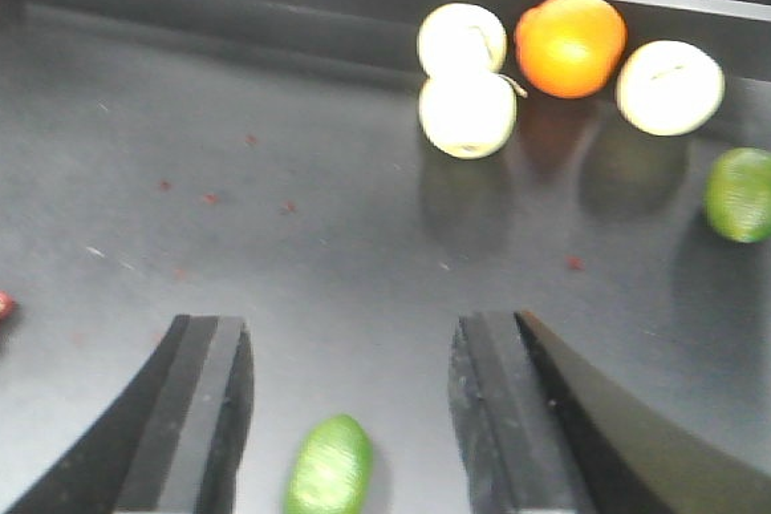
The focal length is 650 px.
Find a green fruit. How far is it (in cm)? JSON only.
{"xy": [327, 492], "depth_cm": 39.1}
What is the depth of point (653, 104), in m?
0.57
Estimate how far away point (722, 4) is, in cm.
62.5
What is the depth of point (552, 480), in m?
0.08
